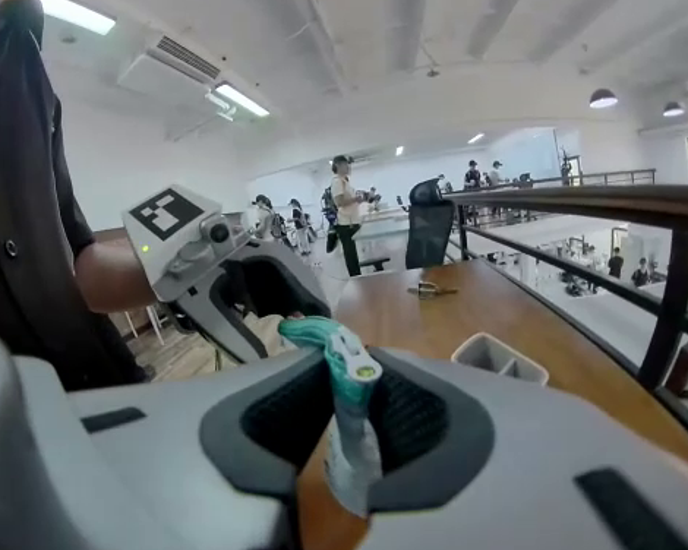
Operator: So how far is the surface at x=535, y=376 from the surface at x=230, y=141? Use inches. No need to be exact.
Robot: around 222 inches
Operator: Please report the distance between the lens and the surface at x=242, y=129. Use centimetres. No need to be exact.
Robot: around 405 centimetres
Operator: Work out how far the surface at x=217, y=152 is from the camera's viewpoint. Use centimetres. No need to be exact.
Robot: around 372 centimetres
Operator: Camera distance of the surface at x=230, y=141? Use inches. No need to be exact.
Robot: around 159 inches
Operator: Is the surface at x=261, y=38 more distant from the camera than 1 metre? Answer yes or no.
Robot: yes
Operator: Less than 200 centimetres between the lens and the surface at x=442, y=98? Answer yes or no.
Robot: no
